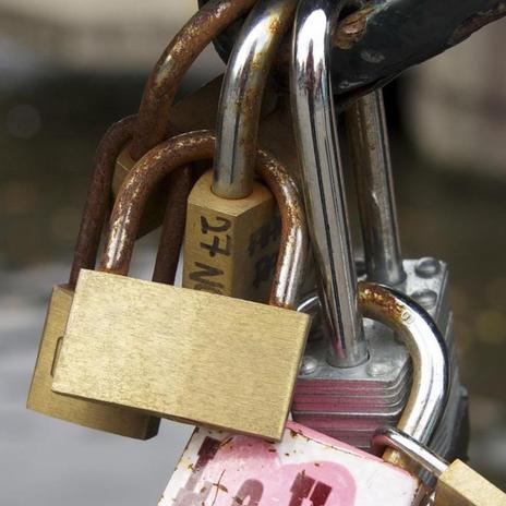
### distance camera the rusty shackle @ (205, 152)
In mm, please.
492 mm.

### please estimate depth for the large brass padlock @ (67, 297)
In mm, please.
528 mm.

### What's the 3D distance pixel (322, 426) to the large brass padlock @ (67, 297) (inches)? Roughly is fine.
3 in.

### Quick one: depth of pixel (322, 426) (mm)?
500 mm.

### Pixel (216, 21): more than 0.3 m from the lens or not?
Yes.

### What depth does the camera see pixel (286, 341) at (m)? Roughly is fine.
0.47 m.

